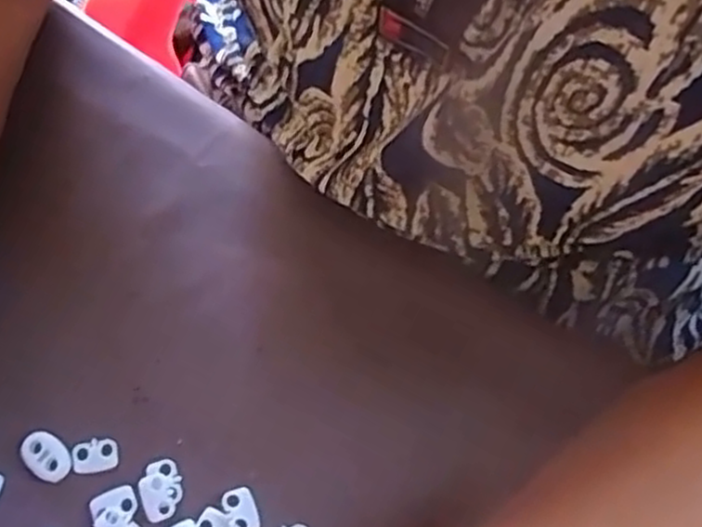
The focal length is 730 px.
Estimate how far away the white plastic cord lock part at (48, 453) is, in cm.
30.2
